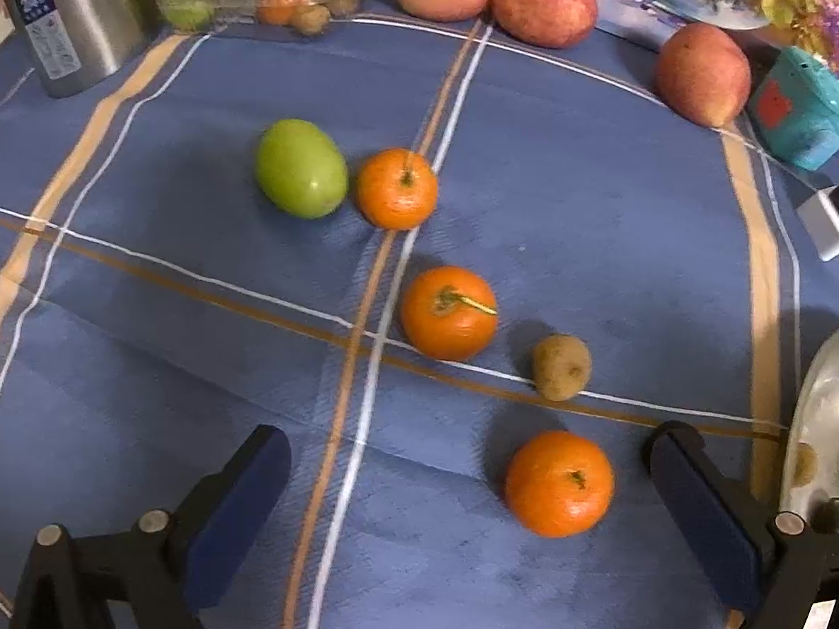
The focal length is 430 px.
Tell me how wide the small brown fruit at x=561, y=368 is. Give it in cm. 2.5 cm.
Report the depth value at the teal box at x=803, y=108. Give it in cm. 24.6 cm.
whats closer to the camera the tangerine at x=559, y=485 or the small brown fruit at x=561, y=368 The tangerine.
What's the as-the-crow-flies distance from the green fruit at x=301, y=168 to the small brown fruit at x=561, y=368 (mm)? 135 mm.
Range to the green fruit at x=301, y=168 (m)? 0.170 m.
